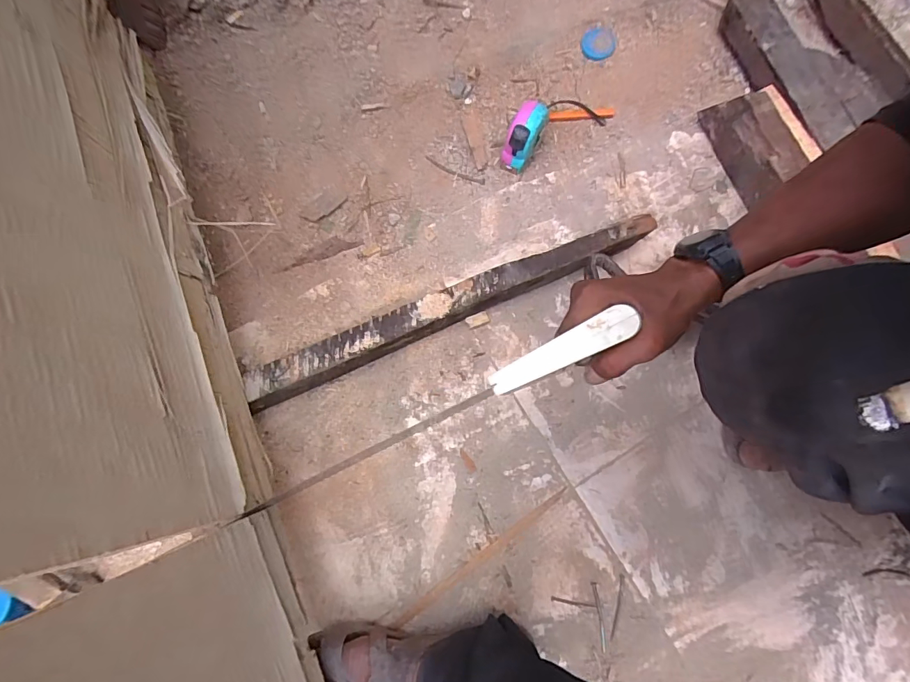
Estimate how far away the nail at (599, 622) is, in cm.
50.1
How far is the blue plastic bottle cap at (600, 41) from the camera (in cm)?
69.7
